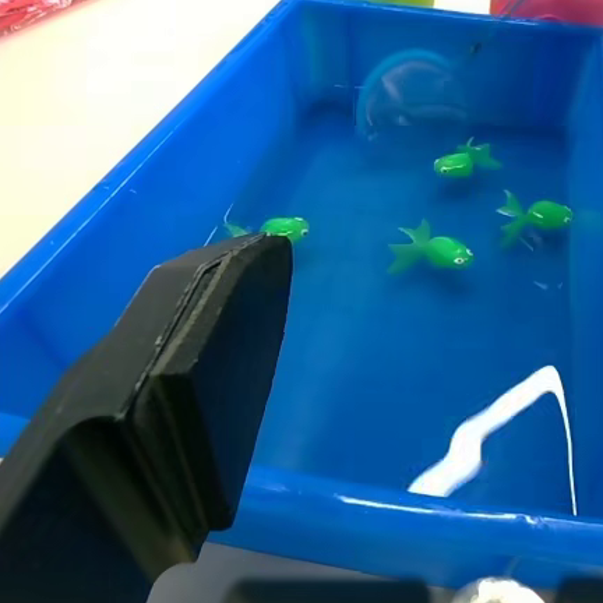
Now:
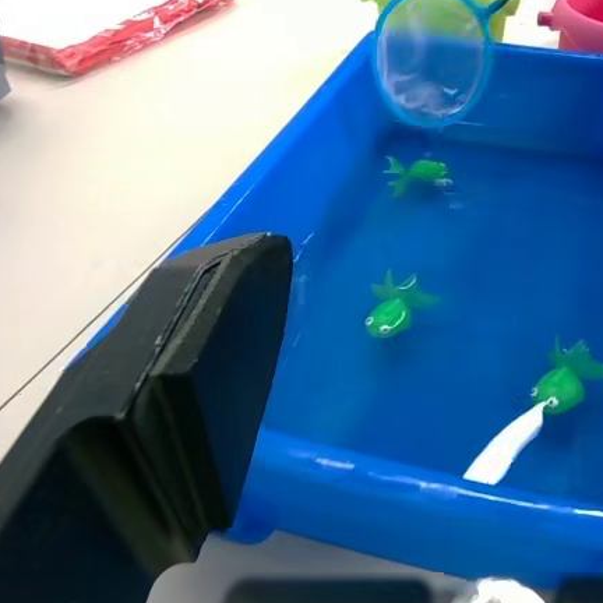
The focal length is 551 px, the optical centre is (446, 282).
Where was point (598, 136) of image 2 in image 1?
[529, 105]
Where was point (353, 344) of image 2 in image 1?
hidden
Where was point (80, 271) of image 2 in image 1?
out of view
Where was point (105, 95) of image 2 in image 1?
[2, 68]
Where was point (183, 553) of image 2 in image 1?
on the gripper
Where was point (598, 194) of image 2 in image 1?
[529, 166]
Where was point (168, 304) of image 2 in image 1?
on the gripper
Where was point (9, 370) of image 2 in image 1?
out of view
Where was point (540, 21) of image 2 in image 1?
out of view
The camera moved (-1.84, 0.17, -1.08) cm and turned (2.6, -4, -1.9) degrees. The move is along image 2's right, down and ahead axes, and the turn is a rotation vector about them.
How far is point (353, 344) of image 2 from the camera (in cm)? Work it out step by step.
Match in image 1: hidden, so can't triangulate
Estimated depth ≈ 24.1 cm
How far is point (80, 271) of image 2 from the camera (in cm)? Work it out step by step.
Match in image 1: out of view, so can't triangulate
Estimated depth ≈ 29.3 cm
